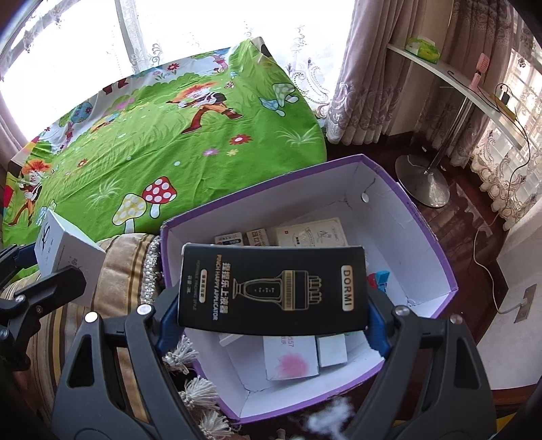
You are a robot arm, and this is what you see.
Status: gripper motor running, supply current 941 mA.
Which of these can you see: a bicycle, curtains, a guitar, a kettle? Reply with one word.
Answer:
Curtains
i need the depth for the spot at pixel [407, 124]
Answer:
About 1.141 m
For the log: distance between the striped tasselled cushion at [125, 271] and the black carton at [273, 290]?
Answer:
About 0.170 m
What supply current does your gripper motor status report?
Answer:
The reported supply current is 941 mA.
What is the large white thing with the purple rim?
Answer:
It is an open storage bin with some boxes inside.
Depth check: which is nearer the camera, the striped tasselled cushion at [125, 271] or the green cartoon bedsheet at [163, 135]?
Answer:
The striped tasselled cushion
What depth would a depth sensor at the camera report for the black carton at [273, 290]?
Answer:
About 0.079 m
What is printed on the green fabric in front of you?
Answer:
Cartoon figures, mushrooms and flowers
